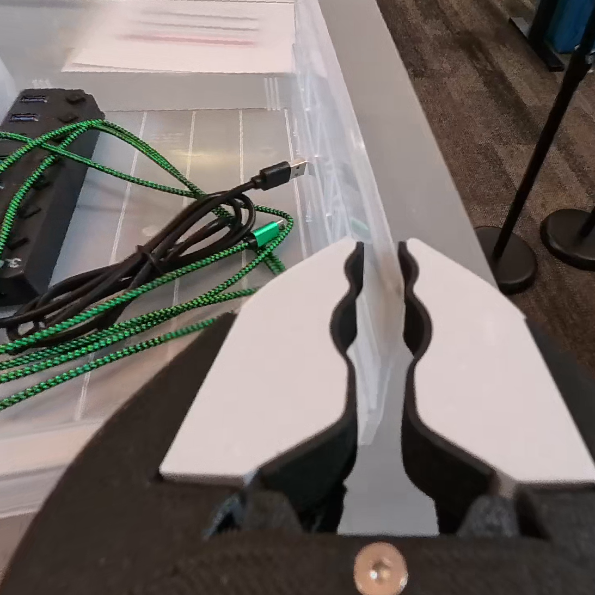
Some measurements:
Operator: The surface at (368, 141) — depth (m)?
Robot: roughly 0.326 m
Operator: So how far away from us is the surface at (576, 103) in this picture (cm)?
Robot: roughly 167.9 cm
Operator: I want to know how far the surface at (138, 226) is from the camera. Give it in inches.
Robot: roughly 11.1 in
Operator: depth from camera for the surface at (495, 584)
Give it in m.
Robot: roughly 0.048 m
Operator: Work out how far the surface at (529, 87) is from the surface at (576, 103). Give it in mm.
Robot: roughly 215 mm
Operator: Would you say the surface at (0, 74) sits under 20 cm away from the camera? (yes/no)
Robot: no
